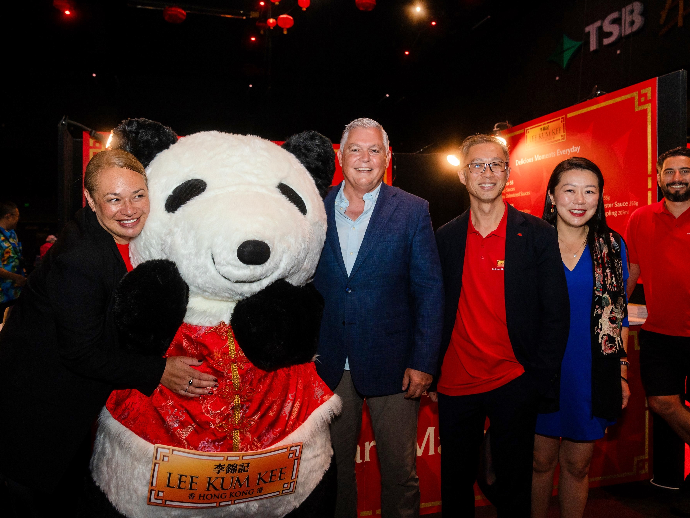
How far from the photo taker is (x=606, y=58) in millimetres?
5512

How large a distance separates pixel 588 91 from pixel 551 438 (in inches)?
208

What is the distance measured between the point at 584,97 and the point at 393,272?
5.36 meters

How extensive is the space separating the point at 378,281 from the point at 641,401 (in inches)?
81.3

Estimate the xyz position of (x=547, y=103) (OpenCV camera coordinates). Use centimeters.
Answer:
(295, -227, 676)

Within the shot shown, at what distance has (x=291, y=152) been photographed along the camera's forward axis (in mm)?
1508

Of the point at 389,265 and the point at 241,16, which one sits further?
the point at 241,16

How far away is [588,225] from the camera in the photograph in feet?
6.59

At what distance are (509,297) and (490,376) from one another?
0.31 meters

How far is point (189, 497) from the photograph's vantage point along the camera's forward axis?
3.62 feet

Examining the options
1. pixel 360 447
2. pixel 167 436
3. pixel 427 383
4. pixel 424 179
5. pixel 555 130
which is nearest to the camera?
pixel 167 436

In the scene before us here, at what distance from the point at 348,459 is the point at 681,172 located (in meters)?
2.45

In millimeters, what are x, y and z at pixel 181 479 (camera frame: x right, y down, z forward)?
(-390, 527, 1096)

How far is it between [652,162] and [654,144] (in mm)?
126

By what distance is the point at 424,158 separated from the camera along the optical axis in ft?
20.2

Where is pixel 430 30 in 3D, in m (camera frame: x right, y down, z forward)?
(1.41, -3.76, 7.58)

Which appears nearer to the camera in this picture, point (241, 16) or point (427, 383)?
point (427, 383)

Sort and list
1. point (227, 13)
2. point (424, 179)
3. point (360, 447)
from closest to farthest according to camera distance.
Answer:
point (360, 447) < point (424, 179) < point (227, 13)

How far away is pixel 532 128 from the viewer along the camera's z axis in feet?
16.5

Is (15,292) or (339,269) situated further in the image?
(15,292)

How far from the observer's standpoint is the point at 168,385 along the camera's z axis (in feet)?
3.76

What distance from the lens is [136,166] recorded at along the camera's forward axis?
124 cm

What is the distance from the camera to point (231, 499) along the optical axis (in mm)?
1135
